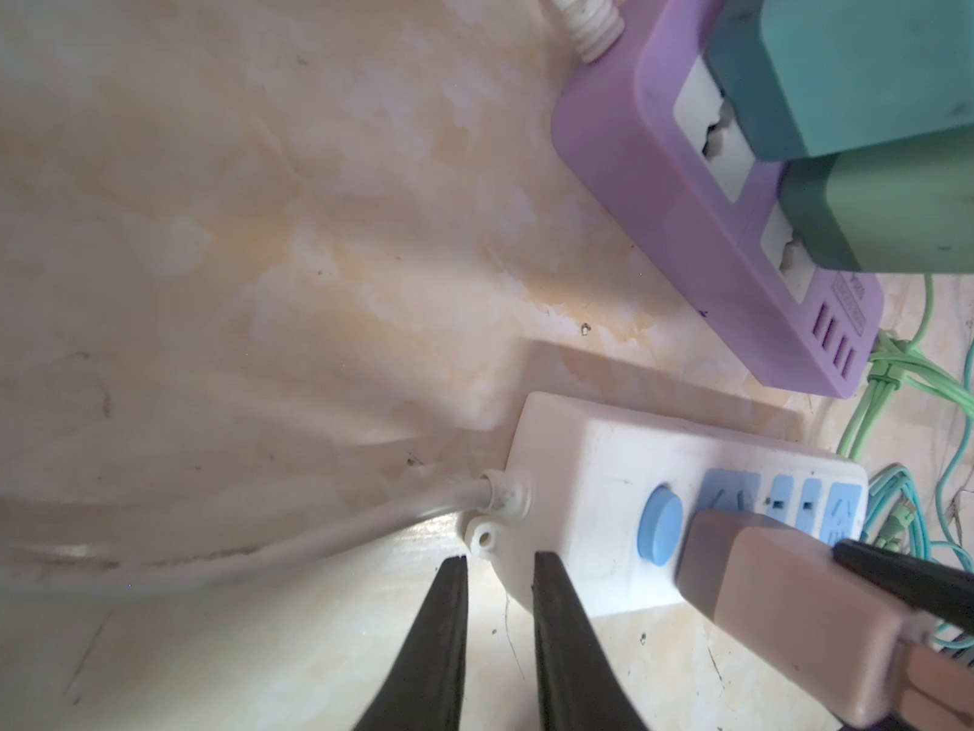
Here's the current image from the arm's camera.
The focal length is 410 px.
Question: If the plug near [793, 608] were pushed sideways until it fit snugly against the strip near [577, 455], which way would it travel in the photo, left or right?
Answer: left

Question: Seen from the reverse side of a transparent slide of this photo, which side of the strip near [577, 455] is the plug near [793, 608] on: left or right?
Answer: left

